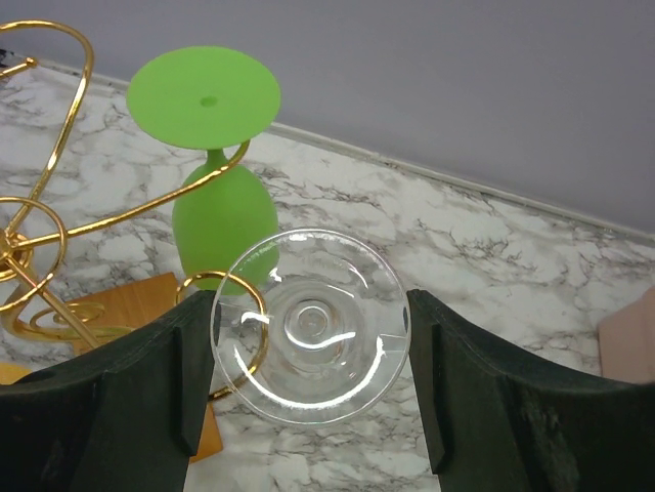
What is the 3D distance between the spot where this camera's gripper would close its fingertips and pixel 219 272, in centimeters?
14.8

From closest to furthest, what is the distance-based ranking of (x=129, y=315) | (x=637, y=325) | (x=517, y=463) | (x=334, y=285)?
(x=517, y=463) < (x=334, y=285) < (x=129, y=315) < (x=637, y=325)

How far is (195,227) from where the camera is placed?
257mm

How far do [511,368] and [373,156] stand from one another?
0.607m

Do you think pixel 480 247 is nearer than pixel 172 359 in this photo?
No

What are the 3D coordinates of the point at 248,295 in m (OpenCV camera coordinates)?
(-0.029, 0.017, 0.140)

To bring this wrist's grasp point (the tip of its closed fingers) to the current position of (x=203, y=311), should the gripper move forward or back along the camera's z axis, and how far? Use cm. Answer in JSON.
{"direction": "back", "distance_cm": 2.1}

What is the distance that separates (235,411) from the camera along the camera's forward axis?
45.2 cm

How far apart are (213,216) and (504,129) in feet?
1.578

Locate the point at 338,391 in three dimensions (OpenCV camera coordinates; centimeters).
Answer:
(0.3, 4.7, 13.2)

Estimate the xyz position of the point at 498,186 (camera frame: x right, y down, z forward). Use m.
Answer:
(0.284, -0.104, 0.673)

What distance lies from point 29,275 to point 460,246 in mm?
545

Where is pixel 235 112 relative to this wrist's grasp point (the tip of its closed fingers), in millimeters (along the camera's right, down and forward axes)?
(-42, -88, 54)

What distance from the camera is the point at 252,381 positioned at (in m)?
0.132

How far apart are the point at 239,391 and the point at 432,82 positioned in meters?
0.509

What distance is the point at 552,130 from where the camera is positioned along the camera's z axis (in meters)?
0.558

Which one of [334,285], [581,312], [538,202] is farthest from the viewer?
[538,202]

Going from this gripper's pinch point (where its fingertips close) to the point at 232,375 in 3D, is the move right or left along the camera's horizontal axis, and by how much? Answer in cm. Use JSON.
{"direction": "left", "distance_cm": 2.6}

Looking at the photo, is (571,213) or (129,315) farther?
(571,213)

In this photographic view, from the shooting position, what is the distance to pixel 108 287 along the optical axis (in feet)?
1.594

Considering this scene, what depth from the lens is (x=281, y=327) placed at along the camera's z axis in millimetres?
140

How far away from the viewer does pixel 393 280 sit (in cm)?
14.4

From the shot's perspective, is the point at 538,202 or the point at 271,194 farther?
the point at 538,202

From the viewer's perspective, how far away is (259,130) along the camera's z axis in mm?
200

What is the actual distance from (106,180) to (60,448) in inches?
22.34

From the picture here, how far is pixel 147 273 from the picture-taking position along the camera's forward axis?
50.2cm
